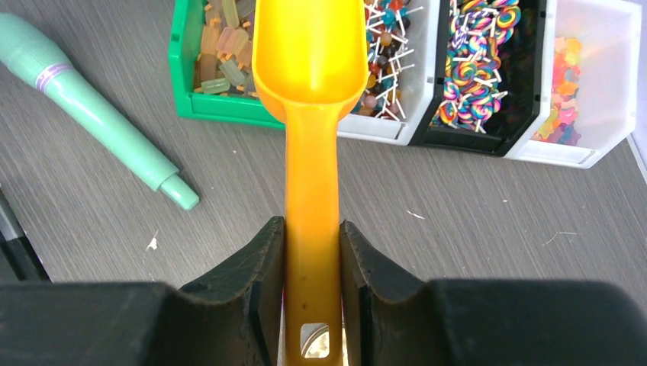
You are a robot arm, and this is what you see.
- more remote of the spot at pixel (339, 69) and the spot at pixel (403, 168): the spot at pixel (403, 168)
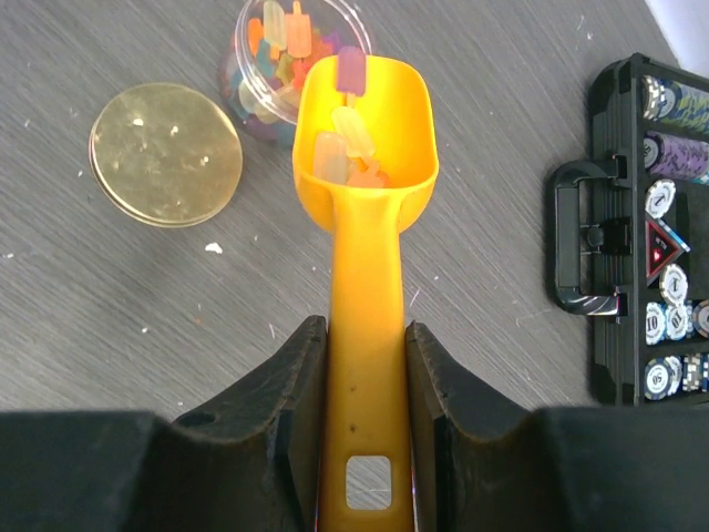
- more remote of the spot at pixel (297, 149) and the spot at pixel (502, 166): the spot at pixel (502, 166)
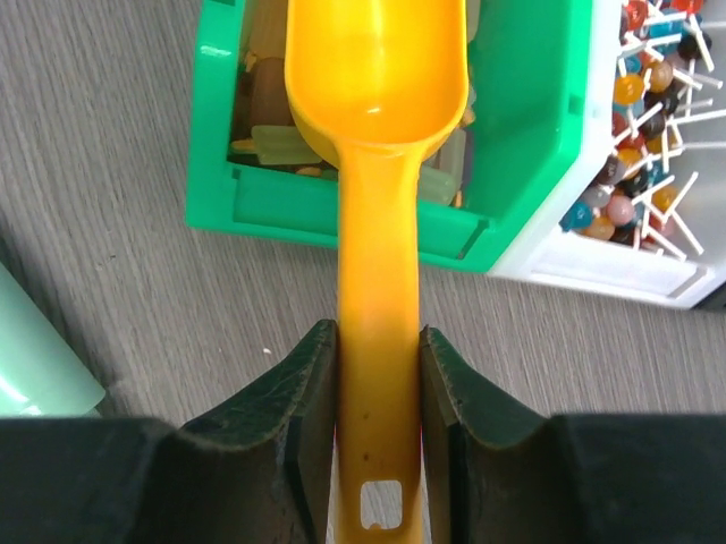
- more remote of the spot at pixel (448, 445) and the spot at pixel (313, 109): the spot at pixel (313, 109)
